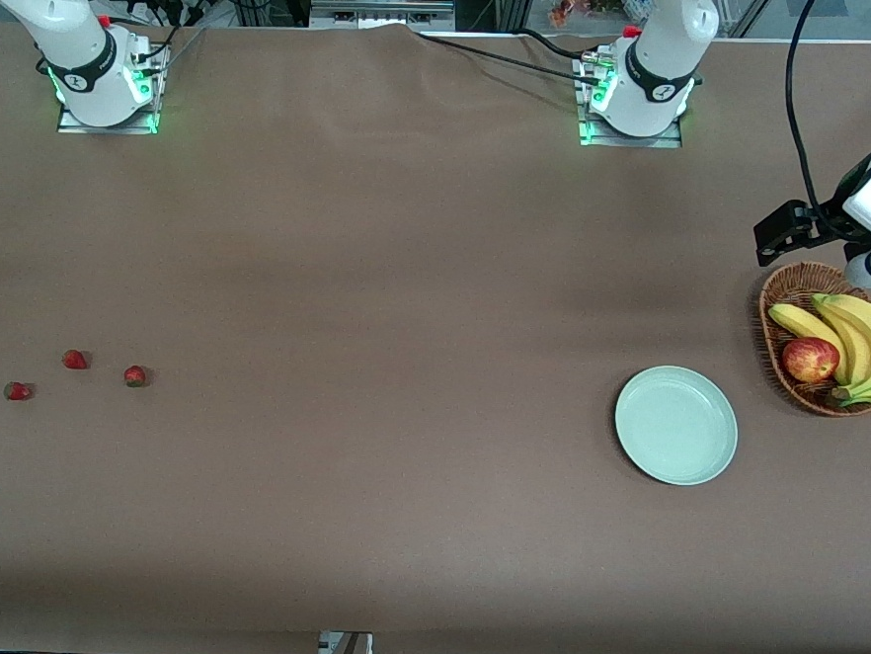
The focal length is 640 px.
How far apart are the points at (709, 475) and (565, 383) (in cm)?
26.3
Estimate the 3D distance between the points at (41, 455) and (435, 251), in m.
0.755
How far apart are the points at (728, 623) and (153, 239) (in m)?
1.144
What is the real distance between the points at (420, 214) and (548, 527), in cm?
59.3
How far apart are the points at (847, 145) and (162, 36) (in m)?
1.379
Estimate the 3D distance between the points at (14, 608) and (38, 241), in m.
0.629
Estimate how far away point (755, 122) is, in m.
1.267
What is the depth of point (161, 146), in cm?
123.9
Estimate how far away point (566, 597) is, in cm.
98.7
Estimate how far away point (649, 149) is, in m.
1.250
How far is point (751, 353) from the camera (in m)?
1.110
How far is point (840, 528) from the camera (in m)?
1.021
